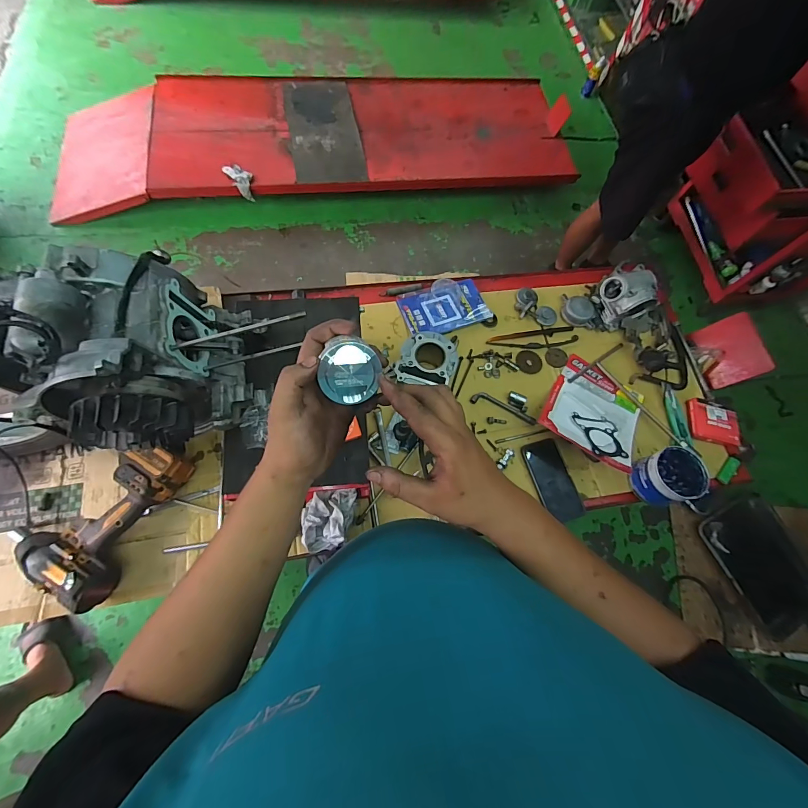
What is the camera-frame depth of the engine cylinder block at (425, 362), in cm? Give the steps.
Edges: (394, 364), (458, 364)
Physical size parallel to the image plane ≈ 13.7 cm
Size in the image = 458 - 394 = 64 px
Focal length ≈ 380 px
Depth = focal length · physical size / size in the image = 380 · 13.7 / 64 = 81.3 cm
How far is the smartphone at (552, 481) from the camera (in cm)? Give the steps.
Edges: (534, 442), (571, 521)
Physical size parallel to the image plane ≈ 18.0 cm
Size in the image = √((571 - 534)² + (521 - 442)²) = 87 px
Depth = focal length · physical size / size in the image = 380 · 18.0 / 87 = 78.6 cm
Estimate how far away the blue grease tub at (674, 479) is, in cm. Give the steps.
Edges: (629, 478), (709, 478)
Physical size parallel to the image plane ≈ 15.9 cm
Size in the image = 709 - 629 = 80 px
Depth = focal length · physical size / size in the image = 380 · 15.9 / 80 = 75.5 cm
